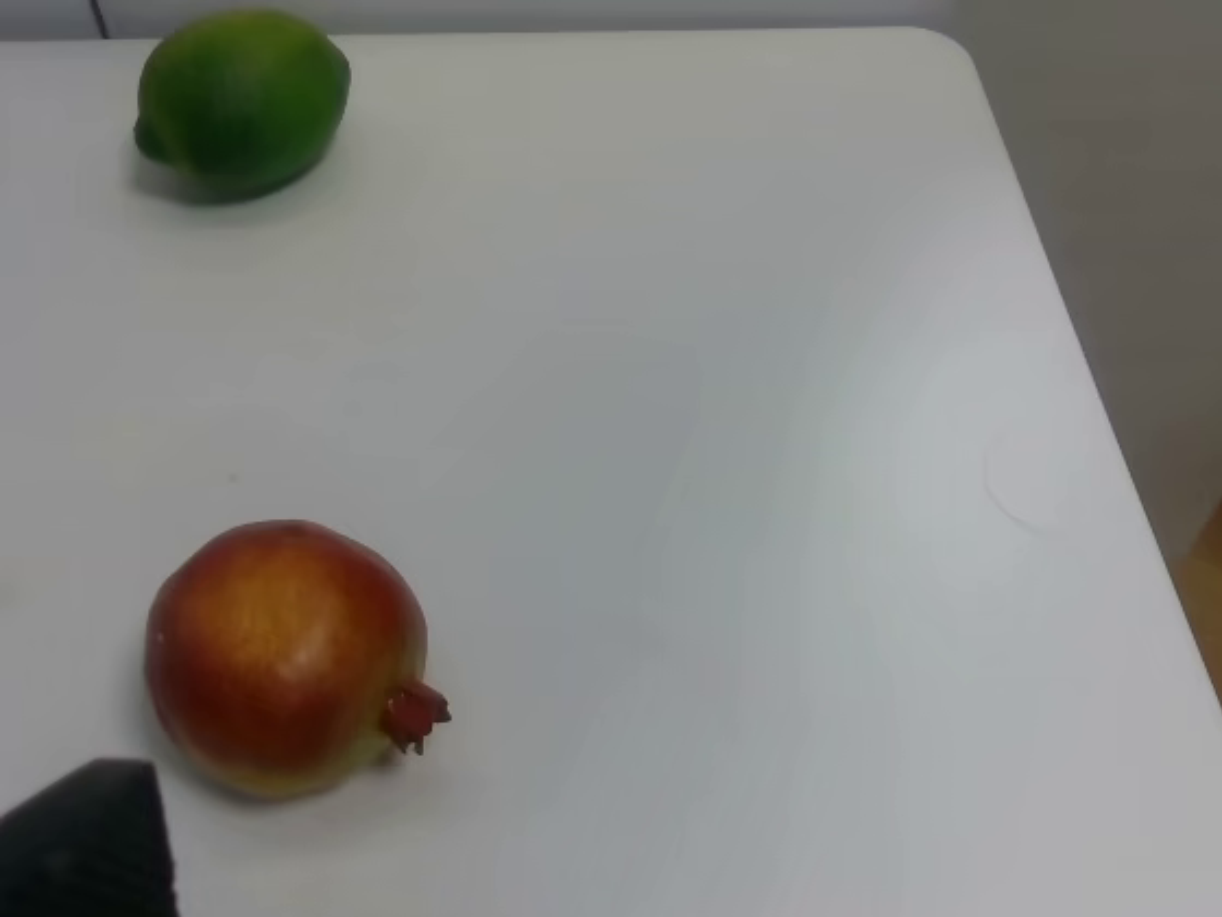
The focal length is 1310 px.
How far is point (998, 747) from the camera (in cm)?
38.2
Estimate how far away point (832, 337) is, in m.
0.497
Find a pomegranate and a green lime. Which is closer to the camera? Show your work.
Pomegranate: pixel (284, 636), depth ≈ 33.9 cm
Green lime: pixel (245, 90), depth ≈ 50.2 cm
Comparison: 33.9 < 50.2
Closer: pomegranate
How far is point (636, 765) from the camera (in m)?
0.383
